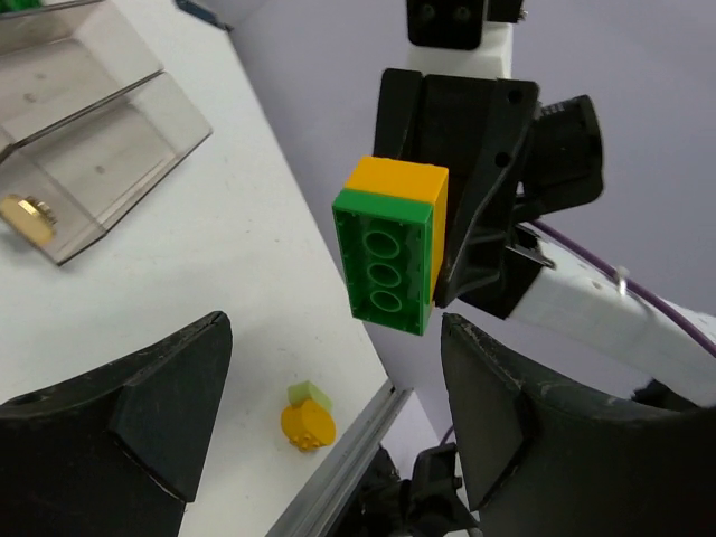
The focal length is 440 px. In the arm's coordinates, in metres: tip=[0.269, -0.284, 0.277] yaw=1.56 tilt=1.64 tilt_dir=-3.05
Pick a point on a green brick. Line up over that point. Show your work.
Green brick: at (384, 232)
Spot straight below the gripper: left of the image
Gap right in the image ≈ -0.012 m, after correcting for the viewing angle (in raw pixels, the point is right of the landing spot)
Gap up in the image ≈ 0.015 m
Image right, in the arm's axes = (cos(yaw), sin(yaw)) = (cos(1.56), sin(1.56)) = (0.011, 1.000)
Image up, in the arm's axes = (-sin(yaw), cos(yaw)) = (-1.000, 0.011)
Move = gap right × image right + gap up × image up = -0.012 × (0.011, 1.000) + 0.015 × (-1.000, 0.011) = (-0.015, -0.012) m
New position = tip + move = (0.269, -0.284) + (-0.015, -0.012) = (0.254, -0.296) m
Distance to move = √((-0.015)² + (-0.012)²) = 0.019 m
Lined up already (within 0.02 m)? 0.019 < 0.02, so yes
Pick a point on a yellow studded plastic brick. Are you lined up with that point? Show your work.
Yellow studded plastic brick: at (307, 424)
Spot straight below the gripper: left of the image
Gap right in the image ≈ 0.257 m
Gap up in the image ≈ 0.139 m
Image right, in the arm's axes = (cos(yaw), sin(yaw)) = (cos(1.56), sin(1.56)) = (0.011, 1.000)
Image up, in the arm's axes = (-sin(yaw), cos(yaw)) = (-1.000, 0.011)
Move = gap right × image right + gap up × image up = 0.257 × (0.011, 1.000) + 0.139 × (-1.000, 0.011) = (-0.136, 0.259) m
New position = tip + move = (0.269, -0.284) + (-0.136, 0.259) = (0.133, -0.025) m
Distance to move = √((-0.136)² + 0.259²) = 0.293 m
Lined up (within 0.02 m)? 0.293 ≥ 0.02, so no
